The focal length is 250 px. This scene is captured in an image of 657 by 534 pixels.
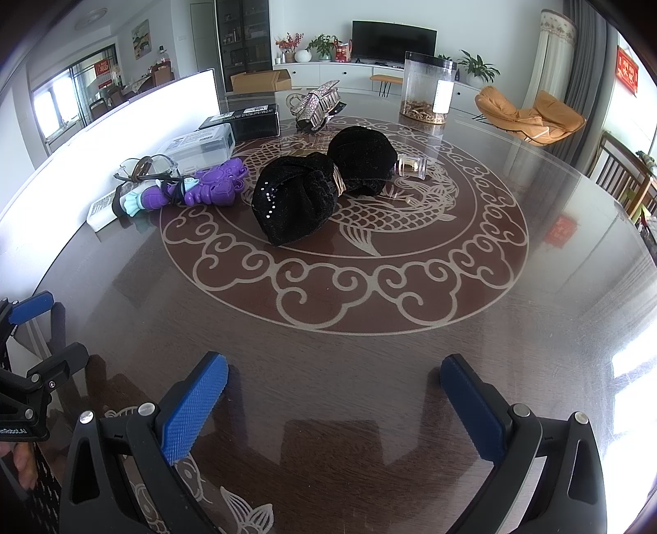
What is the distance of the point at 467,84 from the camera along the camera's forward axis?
1.65 m

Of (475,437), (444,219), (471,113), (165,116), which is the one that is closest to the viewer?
(475,437)

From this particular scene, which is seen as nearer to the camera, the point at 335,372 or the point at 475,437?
the point at 475,437

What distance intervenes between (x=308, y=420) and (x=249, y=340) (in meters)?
0.05

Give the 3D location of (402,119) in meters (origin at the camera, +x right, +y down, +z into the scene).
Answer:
(0.109, -0.254, 0.325)

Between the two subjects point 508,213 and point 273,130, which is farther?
point 273,130

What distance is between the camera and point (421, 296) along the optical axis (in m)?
0.14

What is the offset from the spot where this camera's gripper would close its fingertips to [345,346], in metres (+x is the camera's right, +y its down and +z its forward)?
(0.005, -0.006, -0.009)

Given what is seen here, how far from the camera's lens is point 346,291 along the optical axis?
0.14 meters

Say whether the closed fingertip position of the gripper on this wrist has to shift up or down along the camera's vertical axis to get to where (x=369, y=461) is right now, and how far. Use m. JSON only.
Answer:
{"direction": "down", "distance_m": 0.040}

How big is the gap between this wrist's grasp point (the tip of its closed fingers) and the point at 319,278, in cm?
4.2

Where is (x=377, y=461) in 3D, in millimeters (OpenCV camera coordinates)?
(20, 77, 88)

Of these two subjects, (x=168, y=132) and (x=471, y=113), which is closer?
(x=168, y=132)

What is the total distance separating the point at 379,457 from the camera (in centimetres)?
8.9

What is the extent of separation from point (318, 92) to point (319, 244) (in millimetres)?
228

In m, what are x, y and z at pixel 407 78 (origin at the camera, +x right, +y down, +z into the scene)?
(0.120, -0.326, 0.293)

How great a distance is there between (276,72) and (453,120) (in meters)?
2.62

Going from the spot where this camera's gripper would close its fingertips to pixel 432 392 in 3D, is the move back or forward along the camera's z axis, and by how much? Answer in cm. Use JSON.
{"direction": "back", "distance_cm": 2.3}

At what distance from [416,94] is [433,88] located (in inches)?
1.22

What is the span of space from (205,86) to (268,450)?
1.591 ft

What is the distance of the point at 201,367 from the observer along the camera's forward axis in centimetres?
9.1

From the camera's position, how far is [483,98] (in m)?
1.23

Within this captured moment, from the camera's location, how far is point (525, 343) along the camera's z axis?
11.7 cm

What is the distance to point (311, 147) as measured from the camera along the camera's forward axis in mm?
247

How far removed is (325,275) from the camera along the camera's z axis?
14.5 centimetres

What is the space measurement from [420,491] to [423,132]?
0.38 m

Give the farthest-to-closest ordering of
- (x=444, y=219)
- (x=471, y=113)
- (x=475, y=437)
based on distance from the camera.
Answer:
(x=471, y=113)
(x=444, y=219)
(x=475, y=437)
